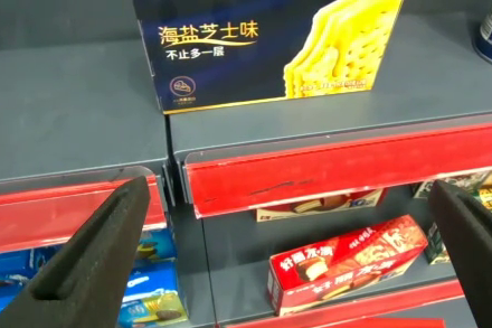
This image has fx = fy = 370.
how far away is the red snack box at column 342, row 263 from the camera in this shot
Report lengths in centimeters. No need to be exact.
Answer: 48 centimeters
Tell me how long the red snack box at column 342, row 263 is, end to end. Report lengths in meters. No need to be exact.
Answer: 0.23 meters
